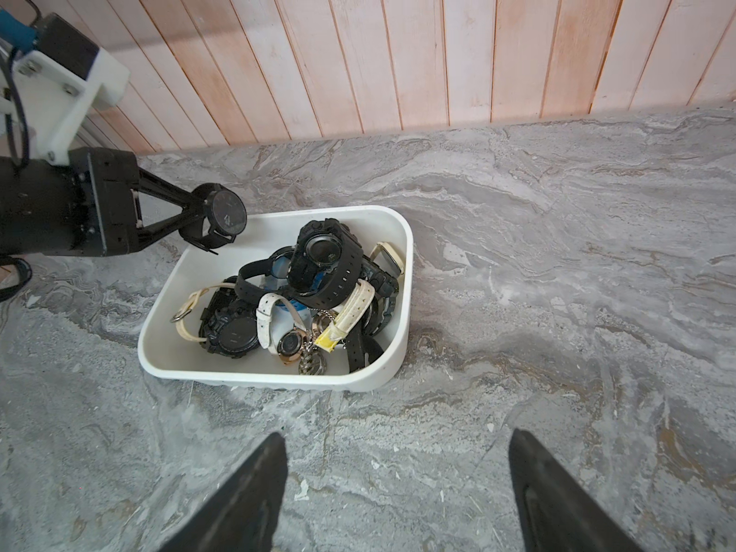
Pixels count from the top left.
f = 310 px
Q1. Which direction on screen, down or up, brings the black watch near (226,217) to the white box near (264,377)?
A1. down

Q2. Does the black watch near (226,217) need moving right or left to be centred horizontally in the frame?
A2. right

Q3. How should the gripper move sideways to get away from the white box near (264,377): to the left or to the right?
A3. right

